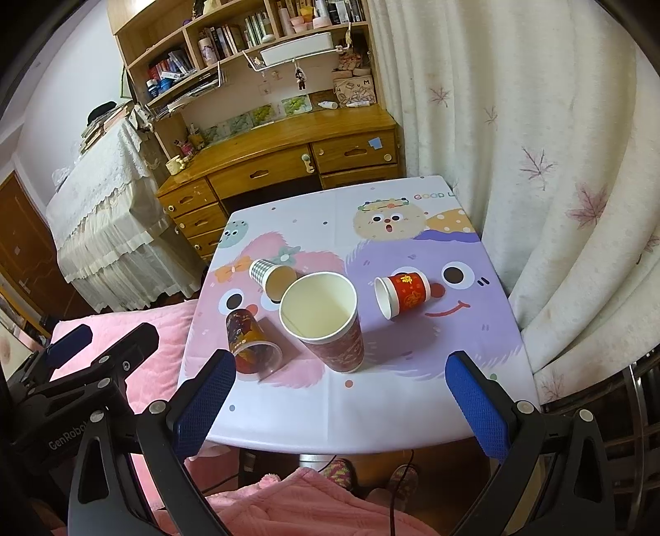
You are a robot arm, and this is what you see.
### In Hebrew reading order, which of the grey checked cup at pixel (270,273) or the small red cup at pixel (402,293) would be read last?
the grey checked cup

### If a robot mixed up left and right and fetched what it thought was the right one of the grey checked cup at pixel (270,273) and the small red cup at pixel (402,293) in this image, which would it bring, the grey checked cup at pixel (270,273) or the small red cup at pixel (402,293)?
the grey checked cup

